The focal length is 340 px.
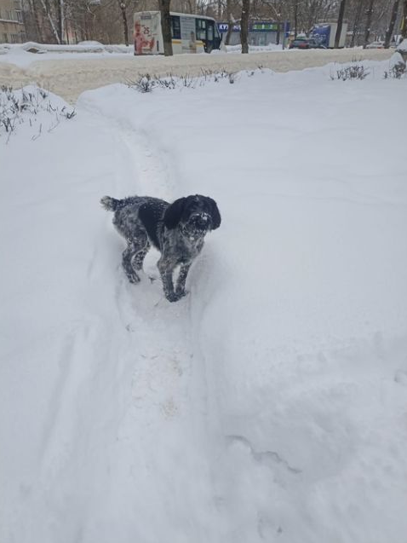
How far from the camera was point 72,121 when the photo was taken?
848cm

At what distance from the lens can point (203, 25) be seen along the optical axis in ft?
81.3

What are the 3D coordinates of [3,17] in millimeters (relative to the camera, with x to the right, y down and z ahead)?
(-27513, -35017, 45950)

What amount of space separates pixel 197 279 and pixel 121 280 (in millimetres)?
820

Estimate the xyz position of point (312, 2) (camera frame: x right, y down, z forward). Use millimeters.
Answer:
(15069, -37202, 46049)

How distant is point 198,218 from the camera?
9.08ft

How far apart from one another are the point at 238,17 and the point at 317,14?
36.1 feet

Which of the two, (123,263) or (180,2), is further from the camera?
(180,2)

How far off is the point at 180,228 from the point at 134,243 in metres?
0.72

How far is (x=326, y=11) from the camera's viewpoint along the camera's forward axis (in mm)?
49446

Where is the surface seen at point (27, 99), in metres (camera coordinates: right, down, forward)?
(-5.09, -4.99, 9.67)

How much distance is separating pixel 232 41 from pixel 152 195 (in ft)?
174

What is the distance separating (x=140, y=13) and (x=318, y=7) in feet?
116

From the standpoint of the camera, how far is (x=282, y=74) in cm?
1393

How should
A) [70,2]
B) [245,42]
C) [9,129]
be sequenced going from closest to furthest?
[9,129] < [245,42] < [70,2]

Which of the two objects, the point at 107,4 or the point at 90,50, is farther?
the point at 107,4

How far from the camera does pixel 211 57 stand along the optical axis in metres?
18.2

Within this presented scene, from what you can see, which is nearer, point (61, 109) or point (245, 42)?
point (61, 109)

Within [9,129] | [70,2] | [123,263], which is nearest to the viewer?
[123,263]

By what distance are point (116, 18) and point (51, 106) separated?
41372 millimetres

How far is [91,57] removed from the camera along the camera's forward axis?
17002 mm

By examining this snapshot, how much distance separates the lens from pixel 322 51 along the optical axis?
2367 cm

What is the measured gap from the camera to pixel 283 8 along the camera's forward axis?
4360cm
